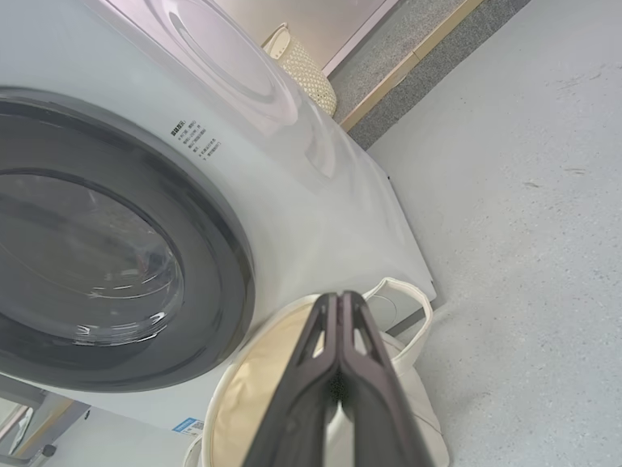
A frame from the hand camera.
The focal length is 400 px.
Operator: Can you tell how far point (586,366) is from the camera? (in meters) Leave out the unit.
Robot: 0.455
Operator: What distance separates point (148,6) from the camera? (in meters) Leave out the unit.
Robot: 0.479
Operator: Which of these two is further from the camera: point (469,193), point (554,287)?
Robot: point (469,193)
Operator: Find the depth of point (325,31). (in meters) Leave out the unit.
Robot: 1.329
